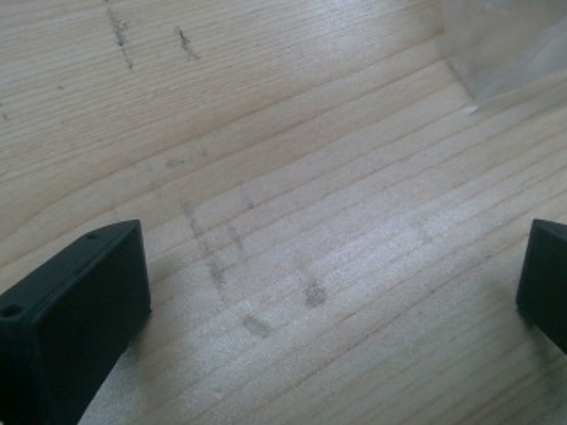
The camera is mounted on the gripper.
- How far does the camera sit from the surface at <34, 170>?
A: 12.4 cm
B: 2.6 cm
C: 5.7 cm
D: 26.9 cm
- A
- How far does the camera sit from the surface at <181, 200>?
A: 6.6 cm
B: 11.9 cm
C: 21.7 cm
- B
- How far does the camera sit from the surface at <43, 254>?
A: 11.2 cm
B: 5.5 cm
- A
